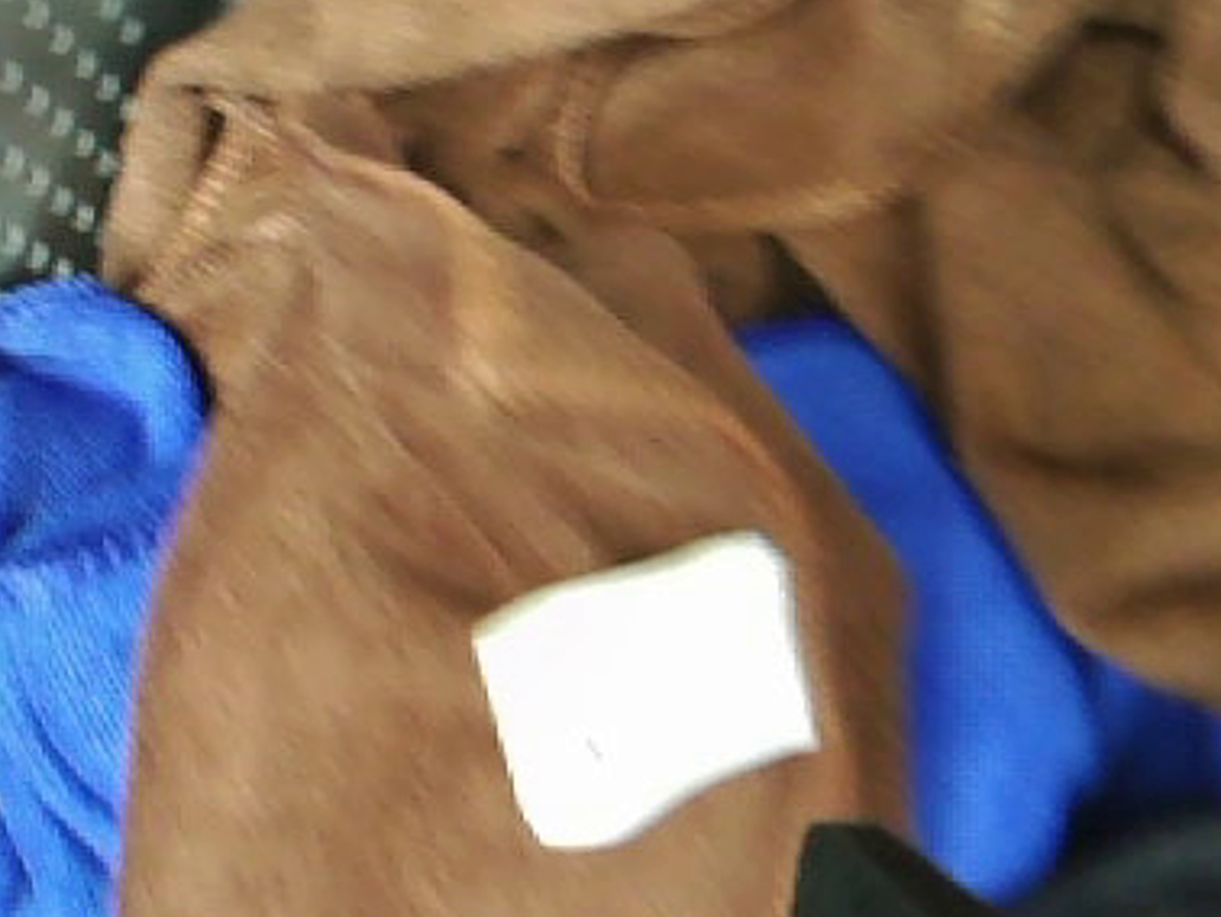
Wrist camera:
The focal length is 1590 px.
Is the blue cloth near (72,401)'s pixel x-coordinate less than half the image width?
[a] no
[b] yes
-> [b] yes
Pulling the blue cloth near (72,401) to centre it in the picture: is the trailing edge its left or right side?
[a] right
[b] left
-> [b] left
